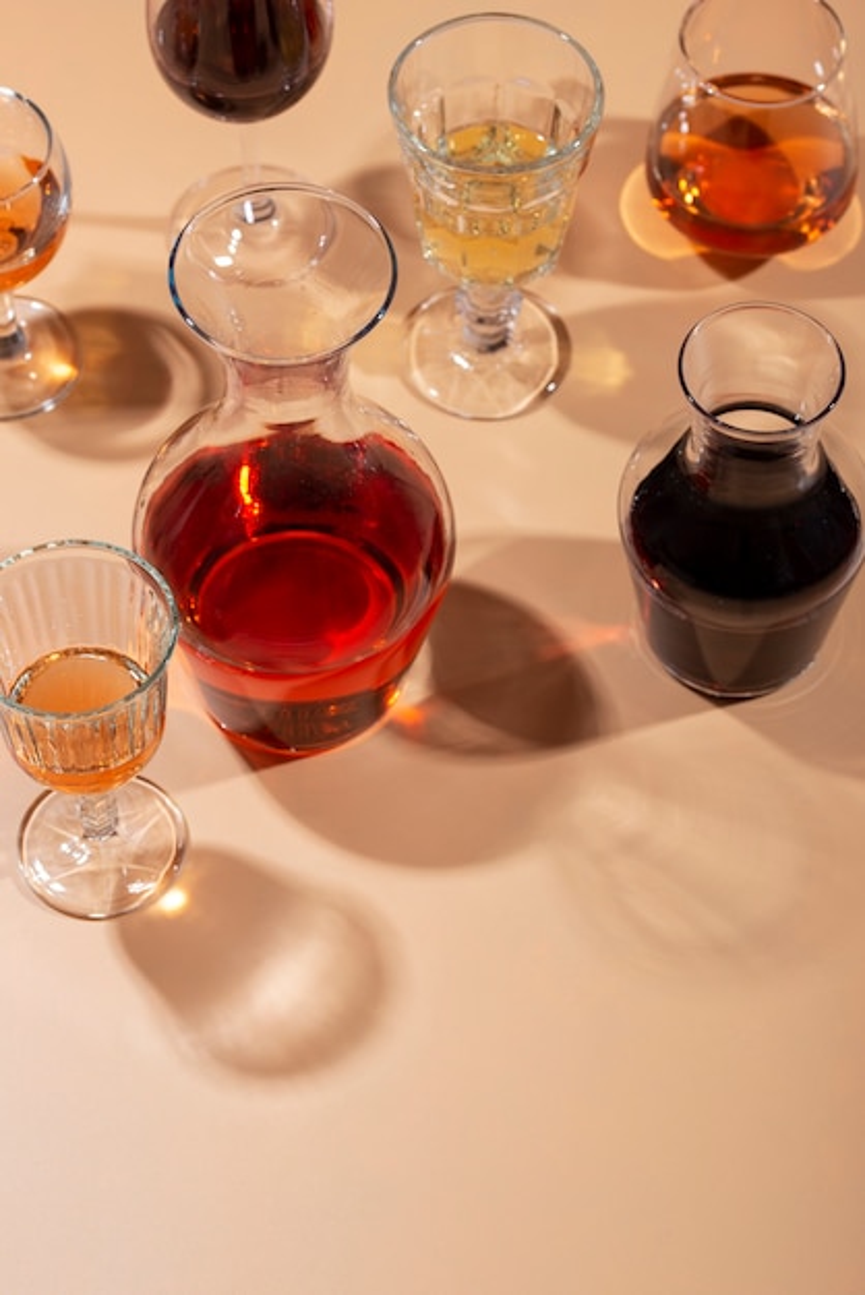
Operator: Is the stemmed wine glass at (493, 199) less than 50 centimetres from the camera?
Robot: no
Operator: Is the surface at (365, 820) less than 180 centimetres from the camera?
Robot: yes
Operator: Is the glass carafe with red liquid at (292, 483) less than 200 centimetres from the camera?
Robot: yes
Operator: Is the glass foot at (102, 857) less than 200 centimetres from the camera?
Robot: yes
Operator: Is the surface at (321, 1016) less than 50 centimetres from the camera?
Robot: no
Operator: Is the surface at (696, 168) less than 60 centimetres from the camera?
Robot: no
